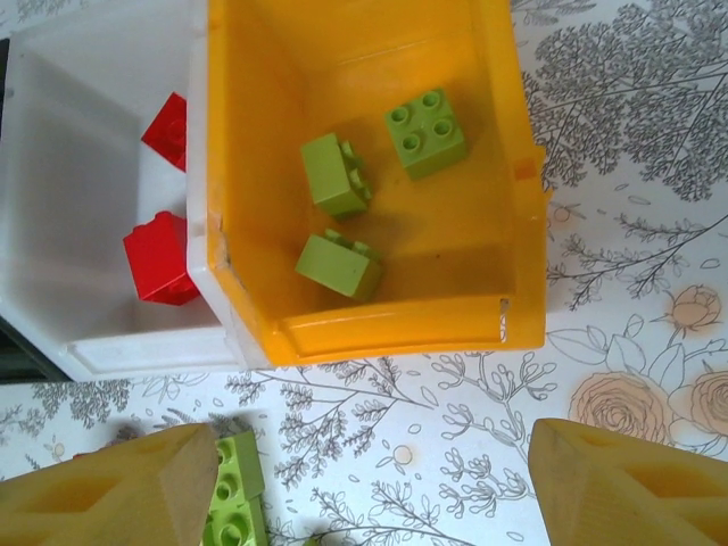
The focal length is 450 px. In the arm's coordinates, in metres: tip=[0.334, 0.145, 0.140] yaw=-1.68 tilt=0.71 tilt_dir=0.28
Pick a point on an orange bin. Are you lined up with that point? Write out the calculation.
Orange bin: at (387, 324)
Going straight down, the gripper lands at: (453, 399)
Gap right in the image ~ -0.020 m
Gap up in the image ~ 0.032 m
Image right, in the arm's axes = (cos(yaw), sin(yaw)) = (cos(-1.68), sin(-1.68)) = (-0.109, -0.994)
Image up, in the arm's axes = (-sin(yaw), cos(yaw)) = (0.994, -0.109)
Move = gap right * image right + gap up * image up = -0.020 * (-0.109, -0.994) + 0.032 * (0.994, -0.109) = (0.034, 0.016) m
Goal = tip + move = (0.334, 0.145) + (0.034, 0.016) = (0.368, 0.161) m
Distance to move = sqrt(0.034**2 + 0.016**2) = 0.038 m
Lined up (within 0.02 m)? 0.038 >= 0.02, so no
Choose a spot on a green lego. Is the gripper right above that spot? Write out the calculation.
Green lego: at (233, 501)
Going straight down, the gripper lands at: (453, 399)
Gap right in the image ~ -0.106 m
Gap up in the image ~ -0.048 m
Image right, in the arm's axes = (cos(yaw), sin(yaw)) = (cos(-1.68), sin(-1.68)) = (-0.109, -0.994)
Image up, in the arm's axes = (-sin(yaw), cos(yaw)) = (0.994, -0.109)
Move = gap right * image right + gap up * image up = -0.106 * (-0.109, -0.994) + (-0.048) * (0.994, -0.109) = (-0.036, 0.111) m
Goal = tip + move = (0.334, 0.145) + (-0.036, 0.111) = (0.298, 0.256) m
Distance to move = sqrt((-0.036)**2 + 0.111**2) = 0.117 m
Lined up (within 0.02 m)? 0.117 >= 0.02, so no
